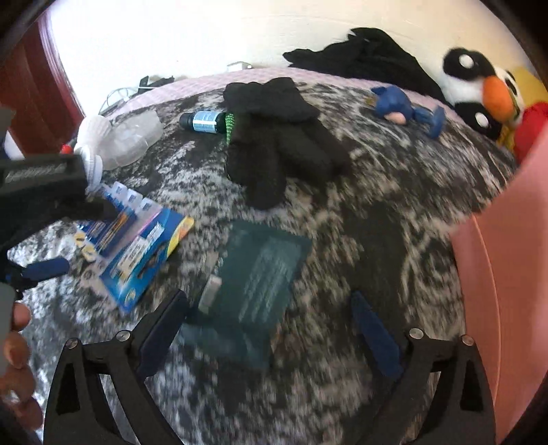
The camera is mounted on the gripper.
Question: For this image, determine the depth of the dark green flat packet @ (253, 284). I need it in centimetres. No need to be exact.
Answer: 12cm or so.

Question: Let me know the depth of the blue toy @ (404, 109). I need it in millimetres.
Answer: The camera is 187mm from the blue toy @ (404, 109).

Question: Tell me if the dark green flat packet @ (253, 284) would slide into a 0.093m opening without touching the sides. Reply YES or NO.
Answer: YES

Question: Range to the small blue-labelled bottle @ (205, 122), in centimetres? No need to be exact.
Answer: Looks like 20cm.

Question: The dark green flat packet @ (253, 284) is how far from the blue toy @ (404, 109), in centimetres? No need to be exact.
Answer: roughly 26cm

